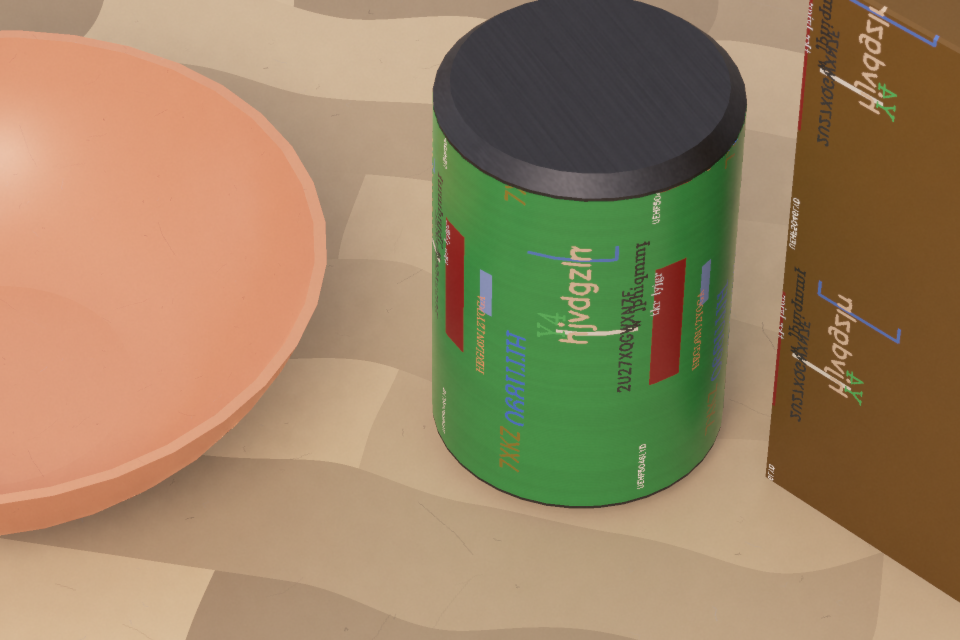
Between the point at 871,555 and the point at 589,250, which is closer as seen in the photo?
the point at 589,250

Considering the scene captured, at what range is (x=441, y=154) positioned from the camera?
2.764 ft

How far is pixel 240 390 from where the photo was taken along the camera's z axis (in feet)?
2.915

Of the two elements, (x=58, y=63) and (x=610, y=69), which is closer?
(x=610, y=69)

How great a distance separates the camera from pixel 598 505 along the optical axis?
2.916 feet

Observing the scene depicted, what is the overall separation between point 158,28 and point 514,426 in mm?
216

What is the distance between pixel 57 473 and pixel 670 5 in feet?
0.829

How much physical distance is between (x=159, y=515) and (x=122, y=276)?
3.22 inches

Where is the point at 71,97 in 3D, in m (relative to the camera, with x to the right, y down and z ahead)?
(-0.108, -0.059, 0.953)

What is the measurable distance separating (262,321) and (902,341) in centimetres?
16.8

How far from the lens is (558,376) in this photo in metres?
0.859

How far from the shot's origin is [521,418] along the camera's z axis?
0.872m

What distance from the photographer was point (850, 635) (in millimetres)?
865

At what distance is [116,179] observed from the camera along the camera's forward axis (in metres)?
0.952

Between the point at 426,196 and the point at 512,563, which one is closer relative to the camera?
the point at 512,563

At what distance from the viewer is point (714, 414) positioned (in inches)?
35.31

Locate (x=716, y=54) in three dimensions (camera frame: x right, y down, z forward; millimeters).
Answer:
(56, -63, 851)
